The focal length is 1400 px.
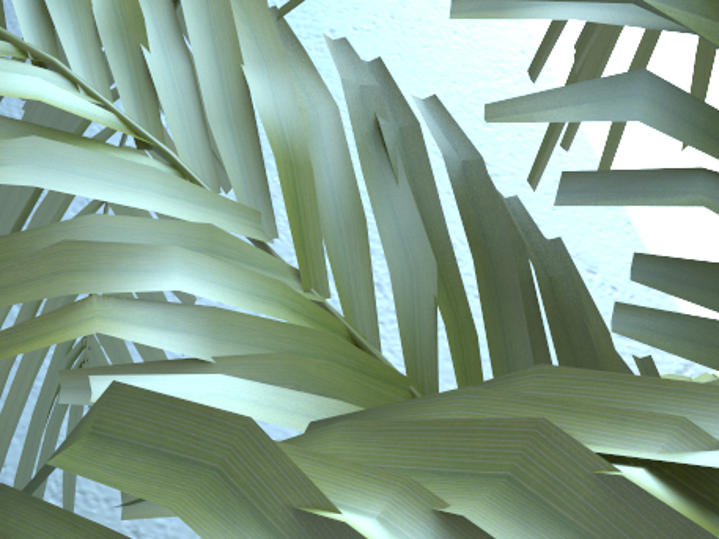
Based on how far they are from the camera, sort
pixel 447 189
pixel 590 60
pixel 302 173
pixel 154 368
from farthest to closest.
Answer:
pixel 447 189
pixel 590 60
pixel 302 173
pixel 154 368

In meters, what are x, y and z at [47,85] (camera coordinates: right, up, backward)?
(-0.08, 0.04, -0.34)

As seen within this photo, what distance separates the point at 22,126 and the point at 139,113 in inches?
1.2

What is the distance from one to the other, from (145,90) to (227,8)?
30 millimetres

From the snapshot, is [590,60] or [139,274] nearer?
[139,274]

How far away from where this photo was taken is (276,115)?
0.35 meters

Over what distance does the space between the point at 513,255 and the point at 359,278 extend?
0.04 metres

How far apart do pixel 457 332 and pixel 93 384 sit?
0.10m

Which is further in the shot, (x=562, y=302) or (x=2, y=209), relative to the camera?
(x=2, y=209)

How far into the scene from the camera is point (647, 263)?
33 cm

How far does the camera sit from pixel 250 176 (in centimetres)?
35

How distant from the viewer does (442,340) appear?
112 cm

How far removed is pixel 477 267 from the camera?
357mm

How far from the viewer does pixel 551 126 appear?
1.53ft

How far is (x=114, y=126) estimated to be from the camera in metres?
0.34

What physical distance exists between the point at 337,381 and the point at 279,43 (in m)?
0.09

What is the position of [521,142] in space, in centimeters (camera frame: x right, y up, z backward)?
(15, 12, -133)

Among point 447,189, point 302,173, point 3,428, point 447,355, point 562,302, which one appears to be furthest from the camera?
point 447,189

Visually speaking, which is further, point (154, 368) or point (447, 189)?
point (447, 189)

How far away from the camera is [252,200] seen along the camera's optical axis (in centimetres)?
35

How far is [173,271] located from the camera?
0.32 m

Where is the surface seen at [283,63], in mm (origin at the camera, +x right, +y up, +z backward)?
(-19, 52, -355)

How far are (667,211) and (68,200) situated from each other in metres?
0.76
